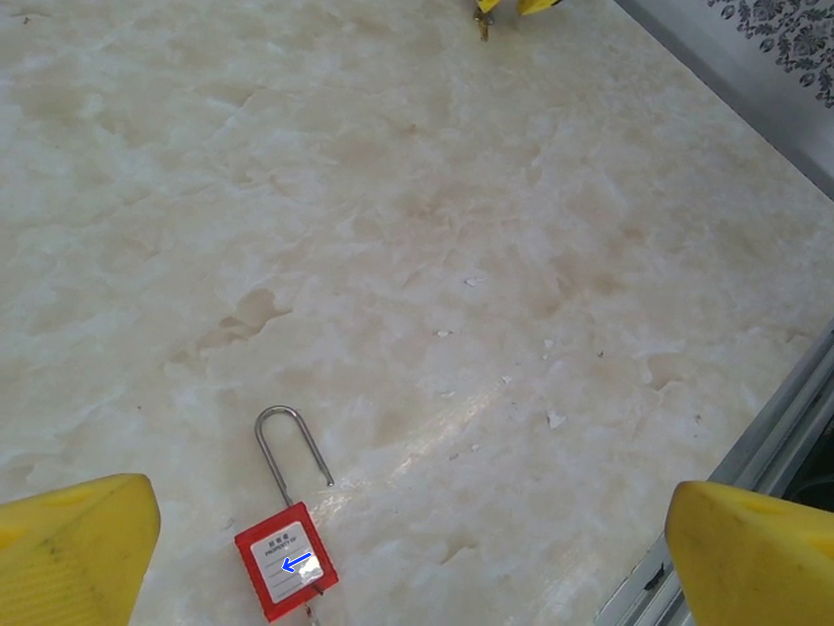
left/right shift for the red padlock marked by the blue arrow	Left by 0.064 meters
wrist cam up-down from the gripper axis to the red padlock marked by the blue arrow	Down by 0.153 meters
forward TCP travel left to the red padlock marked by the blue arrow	0.105 meters
